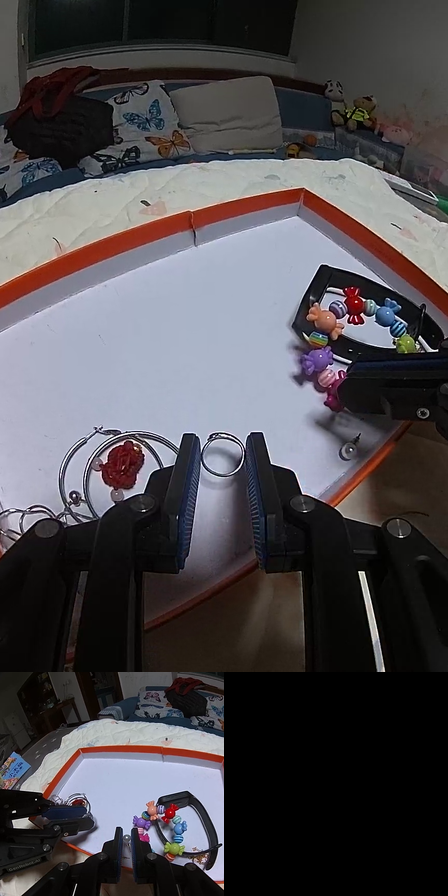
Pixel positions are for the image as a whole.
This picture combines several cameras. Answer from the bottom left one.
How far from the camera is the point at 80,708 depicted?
7.511ft

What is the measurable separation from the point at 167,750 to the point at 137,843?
168mm

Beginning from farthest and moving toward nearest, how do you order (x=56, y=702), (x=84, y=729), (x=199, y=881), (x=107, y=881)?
(x=56, y=702) > (x=84, y=729) > (x=107, y=881) > (x=199, y=881)

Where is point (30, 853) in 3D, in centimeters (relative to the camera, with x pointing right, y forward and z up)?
(-7.0, 7.9, -5.4)

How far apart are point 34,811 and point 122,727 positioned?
326 millimetres

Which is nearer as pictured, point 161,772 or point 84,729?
point 161,772

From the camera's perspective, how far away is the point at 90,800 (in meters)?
0.202

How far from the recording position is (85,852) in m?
0.118

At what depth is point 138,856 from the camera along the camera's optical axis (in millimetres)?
75

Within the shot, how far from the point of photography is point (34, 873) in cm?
13.6

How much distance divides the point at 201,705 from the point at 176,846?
1.492 m

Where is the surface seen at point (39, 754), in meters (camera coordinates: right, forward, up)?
(-0.297, 0.454, 0.124)

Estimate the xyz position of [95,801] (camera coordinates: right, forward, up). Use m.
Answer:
(-0.026, 0.199, -0.027)

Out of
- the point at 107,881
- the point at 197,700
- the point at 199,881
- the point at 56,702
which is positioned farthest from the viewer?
the point at 56,702

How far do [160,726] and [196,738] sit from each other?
4.20 inches

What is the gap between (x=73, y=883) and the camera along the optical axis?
60mm

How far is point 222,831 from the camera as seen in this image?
105 millimetres

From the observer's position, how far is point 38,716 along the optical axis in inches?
75.27

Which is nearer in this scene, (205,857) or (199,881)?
(199,881)

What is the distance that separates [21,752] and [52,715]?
1841mm

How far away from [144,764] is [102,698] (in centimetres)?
310.4

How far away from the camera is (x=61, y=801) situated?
22.3 cm

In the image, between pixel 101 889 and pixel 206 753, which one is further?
pixel 206 753
